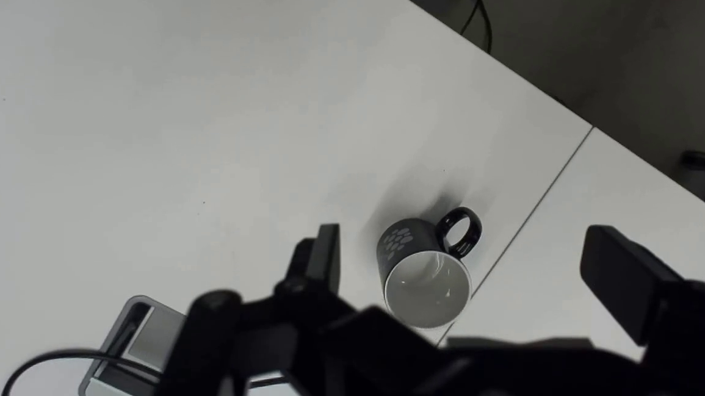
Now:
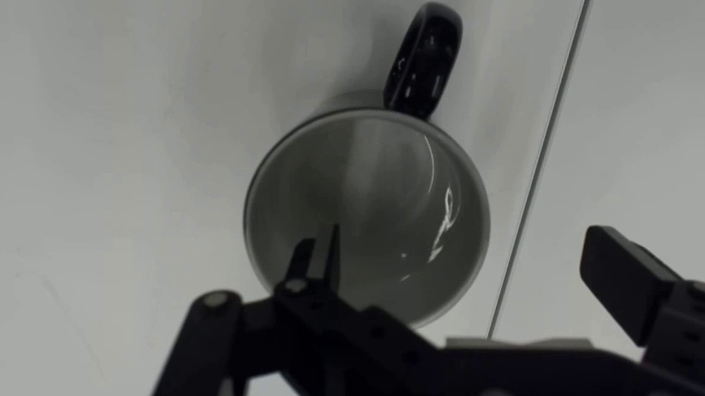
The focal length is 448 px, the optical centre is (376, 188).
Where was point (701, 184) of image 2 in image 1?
[558, 311]
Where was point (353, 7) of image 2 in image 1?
[442, 186]
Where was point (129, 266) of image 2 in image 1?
[285, 260]
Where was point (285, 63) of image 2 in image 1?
[403, 197]
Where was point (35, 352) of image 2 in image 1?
[212, 286]
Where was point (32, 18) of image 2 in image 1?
[302, 138]
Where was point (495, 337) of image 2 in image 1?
hidden
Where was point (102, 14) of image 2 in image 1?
[334, 149]
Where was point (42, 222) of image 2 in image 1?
[254, 225]
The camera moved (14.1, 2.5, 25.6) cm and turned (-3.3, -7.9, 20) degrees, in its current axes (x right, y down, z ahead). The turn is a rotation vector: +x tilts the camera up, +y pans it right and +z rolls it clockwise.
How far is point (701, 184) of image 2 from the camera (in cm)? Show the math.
Match in image 1: (558, 311)
Lens distortion: small
Without the rotation = (558, 311) rotated by (3.3, 7.9, -20) degrees = (661, 207)
Shift in x = 661 − 701 = -40 px
Pixels from centre = 661 − 376 = 285 px
Depth = (focal length × move right − pixels from centre × move ahead) ÷ shift = (448 × 14.1 − 285 × 25.6) ÷ (-40) = (6316.8 − 7296) ÷ (-40) = -979.2 ÷ (-40) = 24.5 cm
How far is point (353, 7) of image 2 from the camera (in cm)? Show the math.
Match in image 1: (442, 186)
Lens distortion: small
Without the rotation = (442, 186) rotated by (3.3, 7.9, -20) degrees = (496, 126)
Shift in x = 496 − 353 = 143 px
Pixels from centre = 496 − 376 = 120 px
Depth = (focal length × move right − pixels from centre × move ahead) ÷ shift = (448 × 14.1 − 120 × 25.6) ÷ 143 = (6316.8 − 3072) ÷ 143 = 3244.8 ÷ 143 = 22.7 cm
